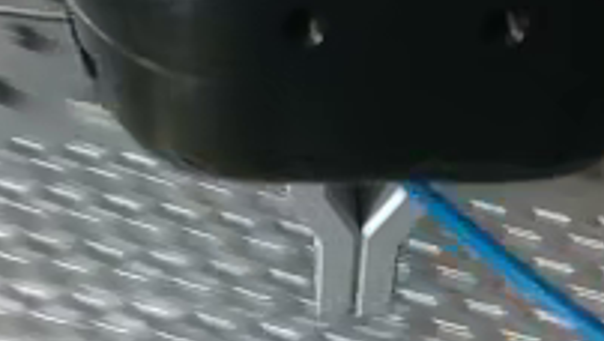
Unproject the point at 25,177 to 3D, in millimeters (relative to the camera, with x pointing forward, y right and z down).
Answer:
(313, -95, 3)

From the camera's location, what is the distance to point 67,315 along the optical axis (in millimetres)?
275

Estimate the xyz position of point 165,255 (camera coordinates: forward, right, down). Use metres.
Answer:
(0.289, -0.044, 0.027)

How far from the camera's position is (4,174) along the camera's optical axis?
314 millimetres

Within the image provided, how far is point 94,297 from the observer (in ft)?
0.917

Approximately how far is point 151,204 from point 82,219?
0.023m

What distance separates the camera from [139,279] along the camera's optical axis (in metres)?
0.283

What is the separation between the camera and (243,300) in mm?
277

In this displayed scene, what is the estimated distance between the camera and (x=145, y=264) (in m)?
0.287

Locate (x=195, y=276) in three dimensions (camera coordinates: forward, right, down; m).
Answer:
(0.284, -0.033, 0.033)

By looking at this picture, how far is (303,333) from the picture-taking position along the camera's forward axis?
26.8cm

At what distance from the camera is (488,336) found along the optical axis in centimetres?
26.6

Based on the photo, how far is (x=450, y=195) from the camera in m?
0.302
